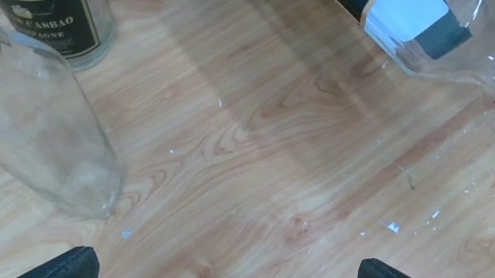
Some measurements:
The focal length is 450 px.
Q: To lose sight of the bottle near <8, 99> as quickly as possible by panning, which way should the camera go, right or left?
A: right
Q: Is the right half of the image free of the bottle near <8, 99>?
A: yes
